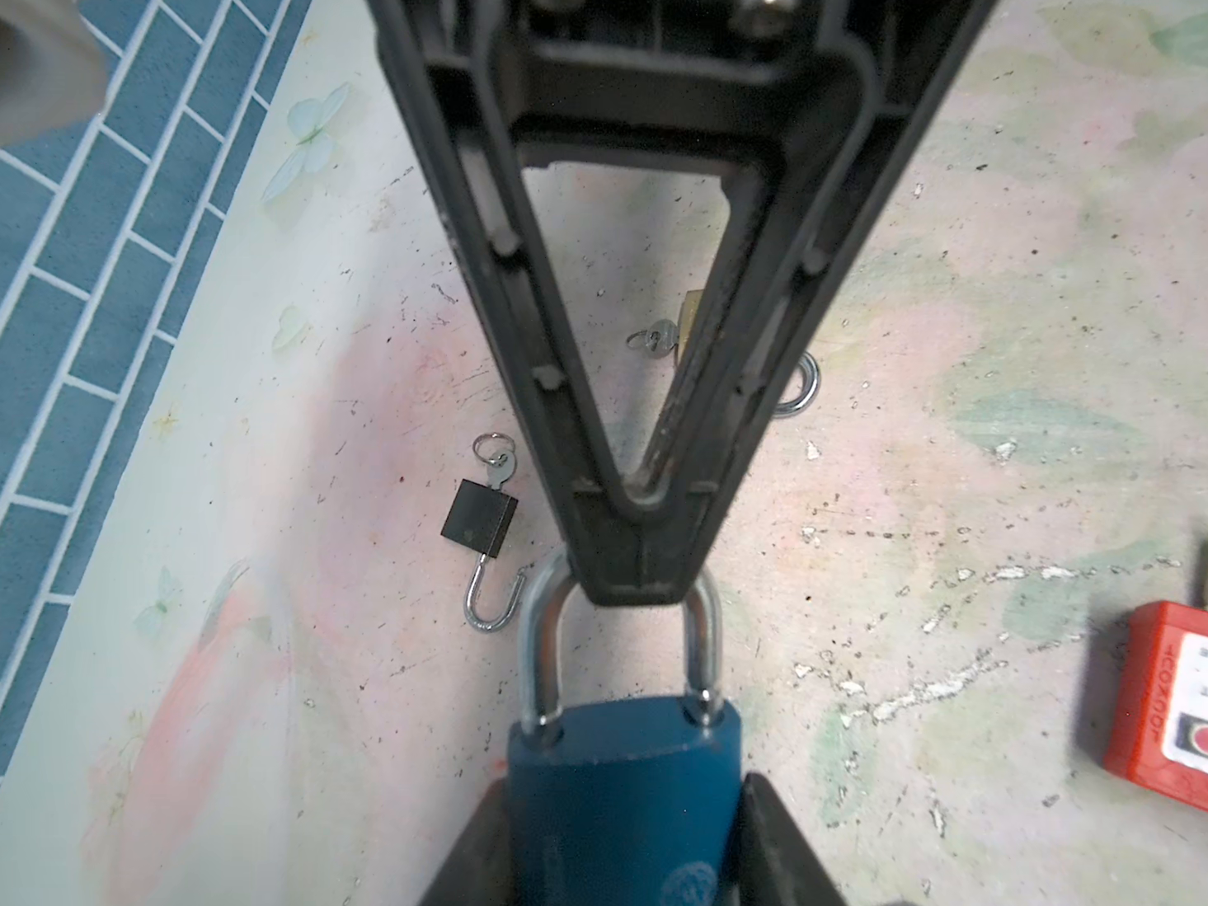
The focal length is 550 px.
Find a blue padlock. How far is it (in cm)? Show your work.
Location: (622, 771)
Edge pixels: (509, 738), (740, 738)
Size in the image = 740 - 509 = 231 px
Physical size ≈ 3.5 cm
Depth = focal length · physical size / size in the image = 550 · 3.5 / 231 = 8.3 cm
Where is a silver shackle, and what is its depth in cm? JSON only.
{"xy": [550, 589], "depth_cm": 8.3}
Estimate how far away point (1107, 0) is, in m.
0.22
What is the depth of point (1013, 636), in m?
0.17
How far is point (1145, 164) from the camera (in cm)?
19.8
